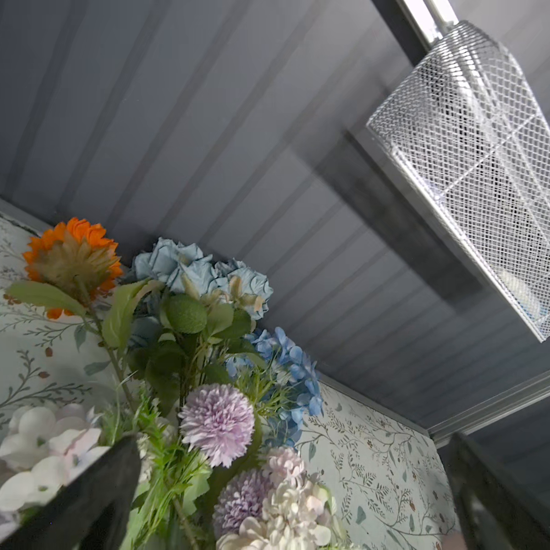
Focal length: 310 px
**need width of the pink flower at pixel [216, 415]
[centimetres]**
roughly 6.2cm

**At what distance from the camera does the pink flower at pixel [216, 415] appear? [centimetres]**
roughly 24.2cm

